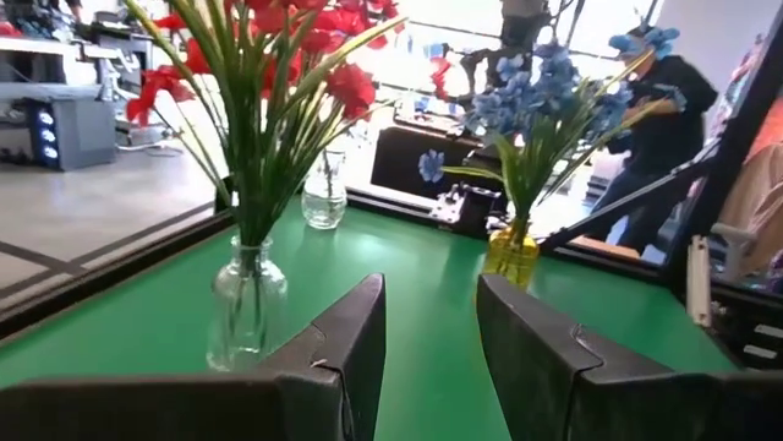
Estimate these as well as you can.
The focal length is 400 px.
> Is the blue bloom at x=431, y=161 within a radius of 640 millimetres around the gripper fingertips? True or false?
True
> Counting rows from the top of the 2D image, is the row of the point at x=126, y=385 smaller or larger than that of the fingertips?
Larger
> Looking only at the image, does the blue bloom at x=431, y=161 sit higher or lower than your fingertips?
Higher
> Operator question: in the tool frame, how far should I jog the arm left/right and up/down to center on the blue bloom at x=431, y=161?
30 millimetres to the right; 33 millimetres down
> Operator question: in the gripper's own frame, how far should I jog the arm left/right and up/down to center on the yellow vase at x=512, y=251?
134 millimetres to the right; 146 millimetres down
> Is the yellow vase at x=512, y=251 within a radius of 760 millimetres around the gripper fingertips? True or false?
True
